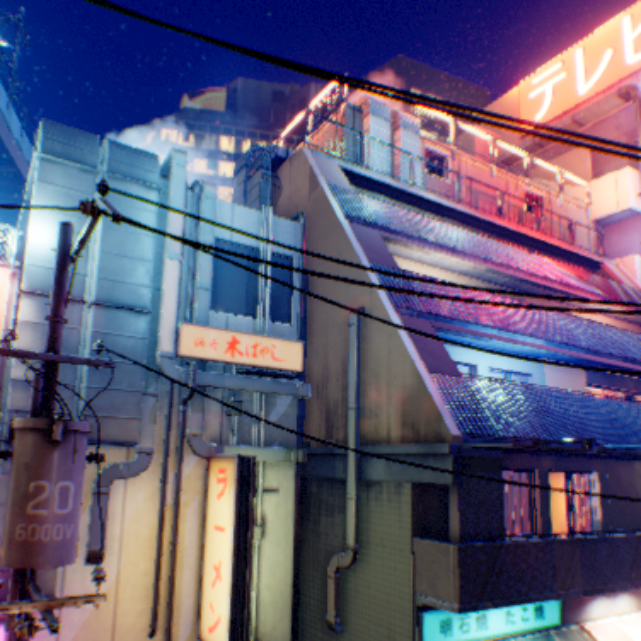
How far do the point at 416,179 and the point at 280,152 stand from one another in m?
5.15

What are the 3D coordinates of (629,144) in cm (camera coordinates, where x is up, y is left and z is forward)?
(953, -1687, 3203)

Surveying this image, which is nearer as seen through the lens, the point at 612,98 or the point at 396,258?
the point at 396,258

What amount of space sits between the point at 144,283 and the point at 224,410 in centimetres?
299

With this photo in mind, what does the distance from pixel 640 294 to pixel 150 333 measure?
76.3 feet

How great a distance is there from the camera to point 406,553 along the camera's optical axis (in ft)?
35.8

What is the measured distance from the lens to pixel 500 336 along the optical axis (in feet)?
49.8

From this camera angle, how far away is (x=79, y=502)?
234 inches

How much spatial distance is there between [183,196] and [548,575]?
1083cm

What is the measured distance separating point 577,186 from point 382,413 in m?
26.0

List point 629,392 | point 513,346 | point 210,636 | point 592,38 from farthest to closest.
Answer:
point 592,38
point 629,392
point 513,346
point 210,636

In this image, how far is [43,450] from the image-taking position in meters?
5.74

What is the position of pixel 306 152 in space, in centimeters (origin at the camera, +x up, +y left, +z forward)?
(520, 53, 1774)

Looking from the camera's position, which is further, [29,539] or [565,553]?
[565,553]

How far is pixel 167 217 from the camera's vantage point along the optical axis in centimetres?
1118

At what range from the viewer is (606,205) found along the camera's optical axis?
29392 millimetres

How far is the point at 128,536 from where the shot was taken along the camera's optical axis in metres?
9.50

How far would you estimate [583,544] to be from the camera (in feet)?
39.4

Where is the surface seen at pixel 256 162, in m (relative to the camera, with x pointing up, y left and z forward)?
(5.24, 2.23, 18.87)

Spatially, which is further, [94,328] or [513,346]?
[513,346]

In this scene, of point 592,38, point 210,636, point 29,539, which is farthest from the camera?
point 592,38

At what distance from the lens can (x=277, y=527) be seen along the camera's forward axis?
11.2 metres

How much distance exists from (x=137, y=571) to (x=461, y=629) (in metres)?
6.67
